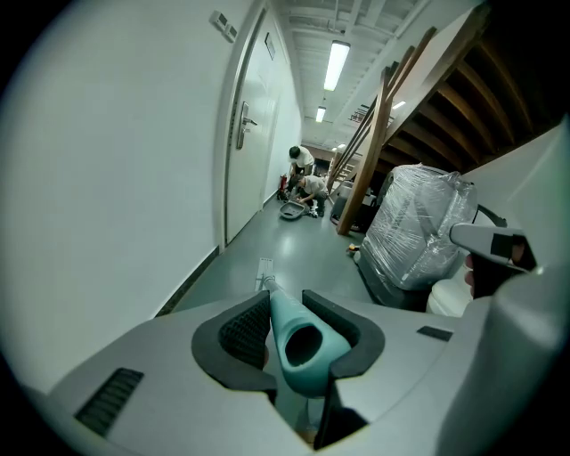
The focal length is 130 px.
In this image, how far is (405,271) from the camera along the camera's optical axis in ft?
2.488

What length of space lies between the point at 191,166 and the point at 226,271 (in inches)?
30.72

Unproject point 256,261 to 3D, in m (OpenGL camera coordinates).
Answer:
(-0.270, -0.295, -1.151)

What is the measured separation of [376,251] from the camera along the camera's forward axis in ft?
3.426

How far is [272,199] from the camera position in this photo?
2.766 m

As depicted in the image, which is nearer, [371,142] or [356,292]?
[356,292]

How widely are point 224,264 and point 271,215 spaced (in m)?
1.154

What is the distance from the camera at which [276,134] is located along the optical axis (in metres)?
1.778

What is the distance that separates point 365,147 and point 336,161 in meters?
1.981

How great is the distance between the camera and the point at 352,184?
1880mm

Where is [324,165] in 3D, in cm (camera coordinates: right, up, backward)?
(142.6, 236.4, -468.2)

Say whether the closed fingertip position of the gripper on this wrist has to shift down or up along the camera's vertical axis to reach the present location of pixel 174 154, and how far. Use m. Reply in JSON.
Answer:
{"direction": "up", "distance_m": 0.365}

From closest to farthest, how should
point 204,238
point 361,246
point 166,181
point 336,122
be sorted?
1. point 166,181
2. point 204,238
3. point 361,246
4. point 336,122

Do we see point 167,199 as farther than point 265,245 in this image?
No

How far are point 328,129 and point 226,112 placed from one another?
474.0 cm

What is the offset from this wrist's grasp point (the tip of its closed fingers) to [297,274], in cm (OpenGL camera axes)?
(8.1, -34.7, -100.0)

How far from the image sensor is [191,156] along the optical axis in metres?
0.534

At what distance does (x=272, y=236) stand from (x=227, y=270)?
684 millimetres

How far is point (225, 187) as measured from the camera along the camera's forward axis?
3.105 ft

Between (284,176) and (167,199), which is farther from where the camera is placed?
(284,176)

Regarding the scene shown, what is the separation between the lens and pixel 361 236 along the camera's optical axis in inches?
79.33

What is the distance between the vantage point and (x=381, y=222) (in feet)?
3.454

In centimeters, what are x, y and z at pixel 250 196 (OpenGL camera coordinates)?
(-42.6, 37.6, -154.1)

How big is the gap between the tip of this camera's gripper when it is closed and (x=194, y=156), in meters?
0.769

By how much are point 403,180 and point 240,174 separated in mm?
1373

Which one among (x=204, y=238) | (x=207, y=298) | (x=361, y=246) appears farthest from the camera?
(x=361, y=246)

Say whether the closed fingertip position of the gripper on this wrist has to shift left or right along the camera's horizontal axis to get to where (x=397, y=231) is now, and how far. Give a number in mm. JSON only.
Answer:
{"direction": "right", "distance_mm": 833}
